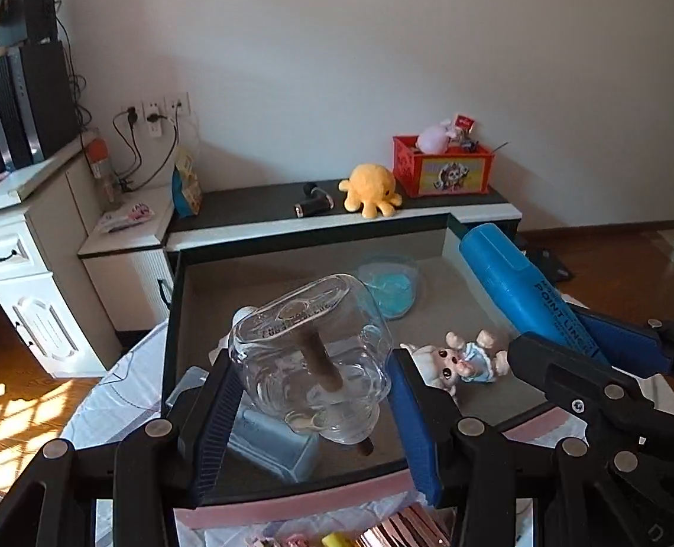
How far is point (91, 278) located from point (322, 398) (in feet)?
3.840

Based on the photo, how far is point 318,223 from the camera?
1071 millimetres

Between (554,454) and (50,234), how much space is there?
1.108 meters

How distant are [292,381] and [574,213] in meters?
2.133

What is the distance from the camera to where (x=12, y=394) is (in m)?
0.925

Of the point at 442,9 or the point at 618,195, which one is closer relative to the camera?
the point at 442,9

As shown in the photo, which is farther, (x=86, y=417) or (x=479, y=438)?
(x=86, y=417)

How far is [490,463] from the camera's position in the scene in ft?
0.212

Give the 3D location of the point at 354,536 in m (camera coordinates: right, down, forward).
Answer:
(0.014, 0.160, 0.180)

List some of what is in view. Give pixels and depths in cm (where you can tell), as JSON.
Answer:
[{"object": "clear jar", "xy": [310, 365]}, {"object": "grey tray", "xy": [485, 407], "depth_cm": 25.0}, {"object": "doll", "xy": [467, 362], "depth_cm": 23.3}]

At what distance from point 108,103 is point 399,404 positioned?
1.374m

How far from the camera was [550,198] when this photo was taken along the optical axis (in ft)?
5.320

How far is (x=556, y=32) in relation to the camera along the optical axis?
1111mm

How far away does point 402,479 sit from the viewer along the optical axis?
17.9cm

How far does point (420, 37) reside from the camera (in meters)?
1.090

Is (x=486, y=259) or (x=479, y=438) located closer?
(x=479, y=438)

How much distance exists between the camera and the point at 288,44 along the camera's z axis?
1035mm

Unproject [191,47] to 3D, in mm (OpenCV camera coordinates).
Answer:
(-470, -751, 968)
